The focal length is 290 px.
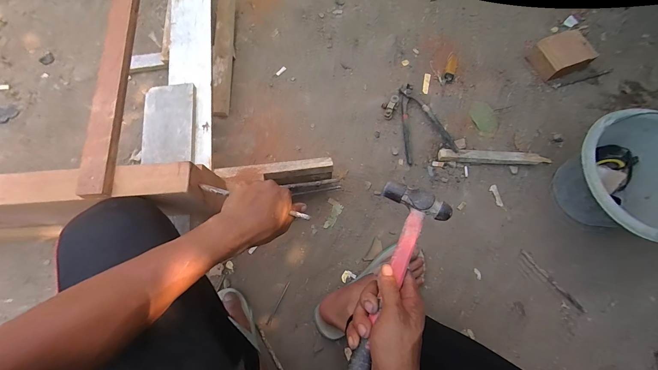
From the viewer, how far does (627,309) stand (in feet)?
2.08

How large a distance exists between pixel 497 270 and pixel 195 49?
2.685ft

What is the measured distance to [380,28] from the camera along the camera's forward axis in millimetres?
807

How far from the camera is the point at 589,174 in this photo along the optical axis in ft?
1.72

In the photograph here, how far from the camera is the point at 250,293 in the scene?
25.44 inches

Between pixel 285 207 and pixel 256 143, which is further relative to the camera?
pixel 256 143

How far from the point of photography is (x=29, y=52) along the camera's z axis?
80.2 centimetres

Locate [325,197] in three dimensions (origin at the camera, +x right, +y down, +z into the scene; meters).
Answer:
(-0.008, 0.030, 0.697)

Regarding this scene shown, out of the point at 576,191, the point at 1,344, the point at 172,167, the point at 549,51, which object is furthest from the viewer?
the point at 549,51

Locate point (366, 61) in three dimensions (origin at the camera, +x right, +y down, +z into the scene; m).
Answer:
(0.100, -0.329, 0.781)

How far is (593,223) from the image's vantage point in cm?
61.0

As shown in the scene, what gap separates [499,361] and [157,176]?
1.726 ft

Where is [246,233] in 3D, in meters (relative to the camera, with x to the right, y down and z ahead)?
(-0.102, 0.060, 0.364)

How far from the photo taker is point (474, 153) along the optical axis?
70.0 cm

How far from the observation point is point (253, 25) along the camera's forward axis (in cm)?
81.8

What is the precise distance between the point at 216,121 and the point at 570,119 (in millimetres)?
881

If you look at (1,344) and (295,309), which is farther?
(295,309)

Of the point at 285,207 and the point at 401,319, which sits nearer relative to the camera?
the point at 401,319

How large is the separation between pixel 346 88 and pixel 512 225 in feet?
1.70

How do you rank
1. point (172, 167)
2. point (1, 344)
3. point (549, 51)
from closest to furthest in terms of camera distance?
point (1, 344)
point (172, 167)
point (549, 51)

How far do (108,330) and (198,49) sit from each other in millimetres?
565

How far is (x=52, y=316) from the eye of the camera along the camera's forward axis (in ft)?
0.80

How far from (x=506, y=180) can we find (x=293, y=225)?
20.26 inches
